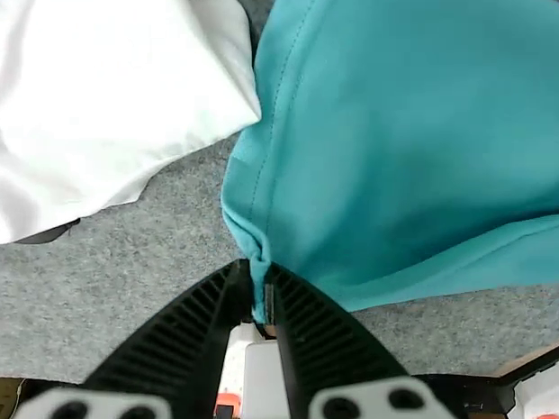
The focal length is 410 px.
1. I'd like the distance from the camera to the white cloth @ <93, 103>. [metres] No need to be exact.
Somewhere near 0.13 m.
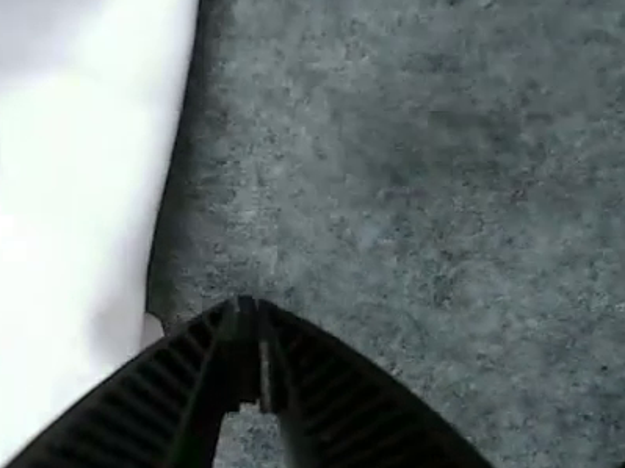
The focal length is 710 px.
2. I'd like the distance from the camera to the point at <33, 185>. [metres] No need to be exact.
Somewhere near 0.14 m.
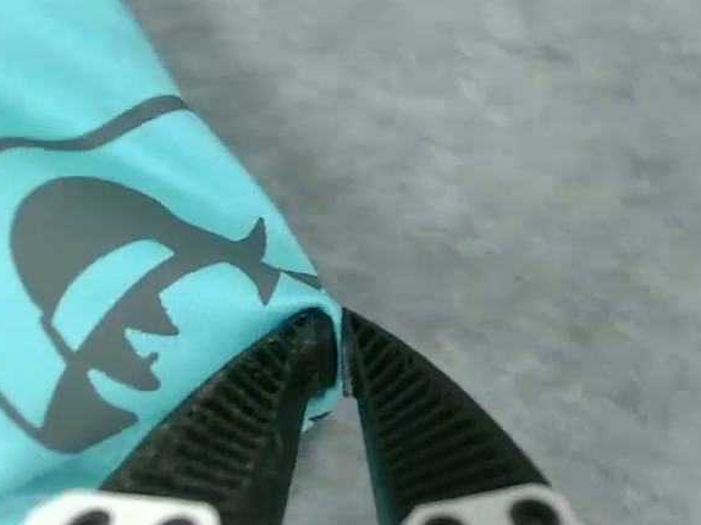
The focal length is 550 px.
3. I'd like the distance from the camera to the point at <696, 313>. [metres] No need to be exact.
Somewhere near 0.22 m.
